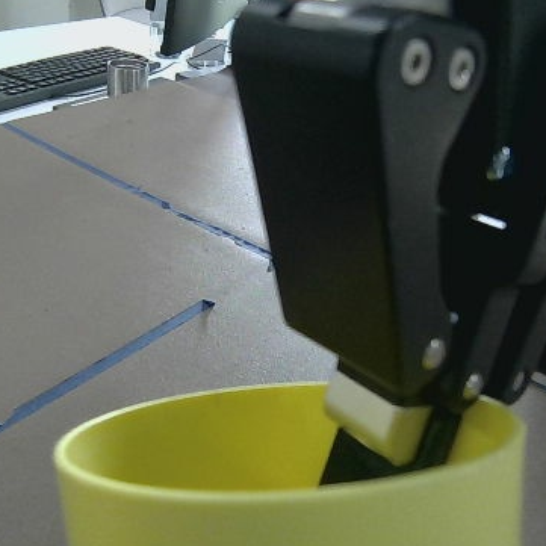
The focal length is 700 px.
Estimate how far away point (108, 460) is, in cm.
13.9
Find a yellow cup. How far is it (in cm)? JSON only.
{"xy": [195, 499], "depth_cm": 10.1}
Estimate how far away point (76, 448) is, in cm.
13.2
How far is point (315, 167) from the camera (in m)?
0.102
